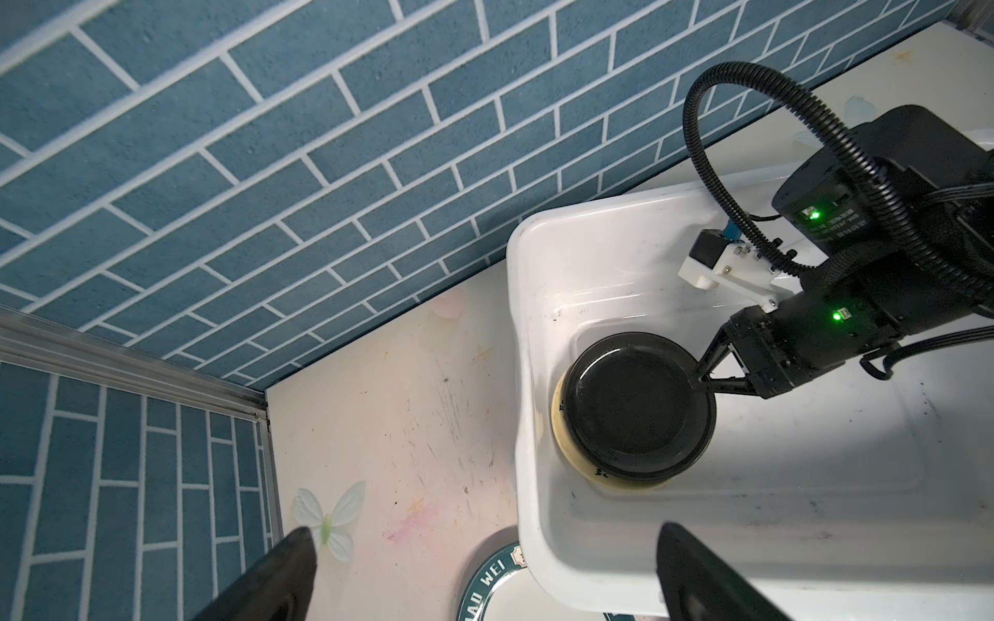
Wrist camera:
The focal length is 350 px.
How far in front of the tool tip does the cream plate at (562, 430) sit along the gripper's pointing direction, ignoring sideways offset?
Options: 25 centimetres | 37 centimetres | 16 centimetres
25 centimetres
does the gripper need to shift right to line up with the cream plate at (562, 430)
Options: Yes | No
Yes
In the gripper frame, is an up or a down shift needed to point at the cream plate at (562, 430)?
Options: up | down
down
